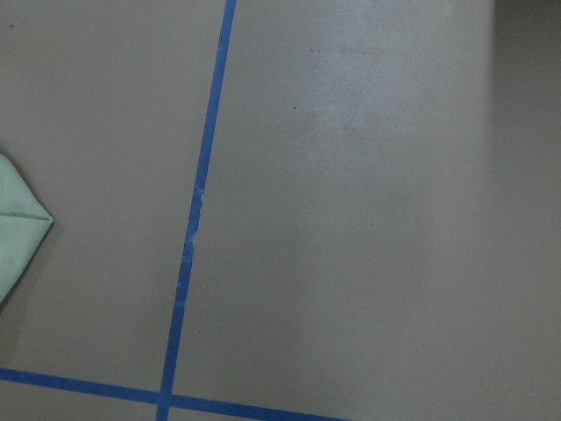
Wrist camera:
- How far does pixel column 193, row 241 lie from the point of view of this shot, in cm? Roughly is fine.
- Around 36 centimeters.
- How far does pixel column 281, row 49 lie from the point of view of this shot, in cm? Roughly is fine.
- Around 38 centimeters.
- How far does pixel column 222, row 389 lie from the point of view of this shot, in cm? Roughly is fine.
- Around 34 centimeters.
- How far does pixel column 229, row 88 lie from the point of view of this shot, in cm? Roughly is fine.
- Around 38 centimeters.
